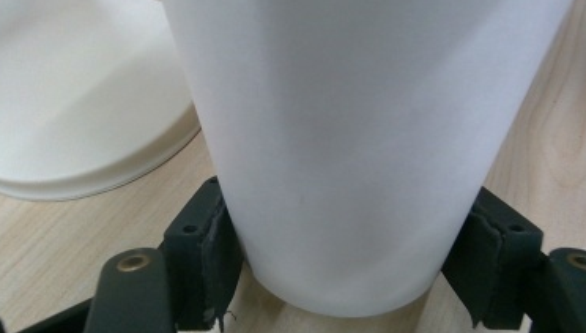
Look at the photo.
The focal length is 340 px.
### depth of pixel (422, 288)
8.0 cm

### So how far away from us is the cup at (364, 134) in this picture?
4.6 cm

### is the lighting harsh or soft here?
Soft, with gentle shadows.

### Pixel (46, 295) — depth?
10.7 cm

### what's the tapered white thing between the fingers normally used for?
It looks like a cup, normally used for holding drinks.

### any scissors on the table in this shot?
No, there are no scissors in view.

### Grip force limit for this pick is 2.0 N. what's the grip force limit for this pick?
The grip force limit is 2.0 N.

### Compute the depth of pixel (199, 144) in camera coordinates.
13.5 cm

